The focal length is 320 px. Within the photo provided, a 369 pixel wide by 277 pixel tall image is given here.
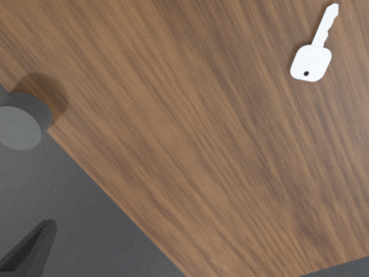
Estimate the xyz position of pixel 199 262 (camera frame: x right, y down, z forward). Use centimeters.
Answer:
(1.6, 13.3, 34.2)

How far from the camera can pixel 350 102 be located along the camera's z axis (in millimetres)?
234

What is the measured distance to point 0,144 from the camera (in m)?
0.259

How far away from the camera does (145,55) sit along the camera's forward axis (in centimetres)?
21.6

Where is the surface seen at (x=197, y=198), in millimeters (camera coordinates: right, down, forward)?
(11, 55, 290)

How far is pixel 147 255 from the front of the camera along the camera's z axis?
1.106 ft

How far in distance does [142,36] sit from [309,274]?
0.308 m

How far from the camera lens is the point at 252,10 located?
199 millimetres

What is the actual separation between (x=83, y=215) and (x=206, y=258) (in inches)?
5.33

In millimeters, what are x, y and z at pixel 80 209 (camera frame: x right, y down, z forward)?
(-99, 67, 300)

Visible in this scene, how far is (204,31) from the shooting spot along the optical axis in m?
0.207

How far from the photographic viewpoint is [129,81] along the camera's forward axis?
227 mm

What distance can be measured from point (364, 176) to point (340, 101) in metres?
0.081

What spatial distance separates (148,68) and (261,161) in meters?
0.119

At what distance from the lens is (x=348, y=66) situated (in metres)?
0.219

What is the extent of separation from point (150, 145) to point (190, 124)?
3.7cm

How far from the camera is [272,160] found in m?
0.264
